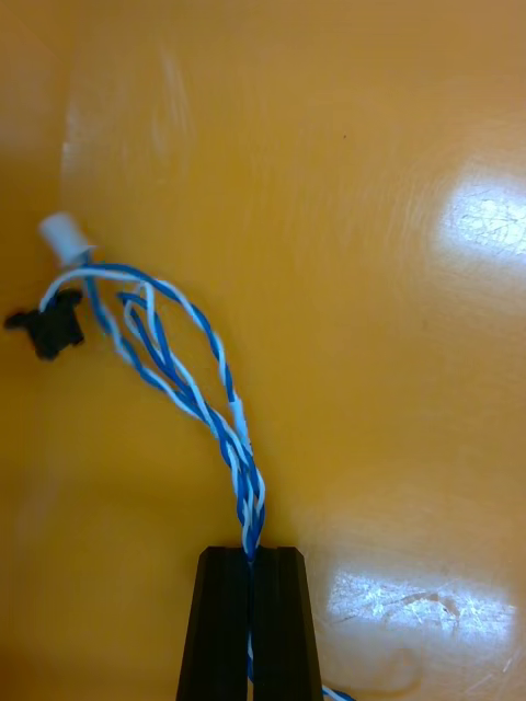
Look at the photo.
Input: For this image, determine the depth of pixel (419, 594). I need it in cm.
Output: 10.4cm
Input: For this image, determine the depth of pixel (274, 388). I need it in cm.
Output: 9.1cm
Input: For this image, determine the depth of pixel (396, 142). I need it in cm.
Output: 7.9cm
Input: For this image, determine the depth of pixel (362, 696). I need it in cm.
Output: 11.3cm
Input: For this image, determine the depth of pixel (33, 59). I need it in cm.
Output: 7.7cm
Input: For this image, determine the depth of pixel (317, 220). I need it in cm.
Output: 8.3cm
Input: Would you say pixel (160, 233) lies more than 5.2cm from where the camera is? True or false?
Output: true
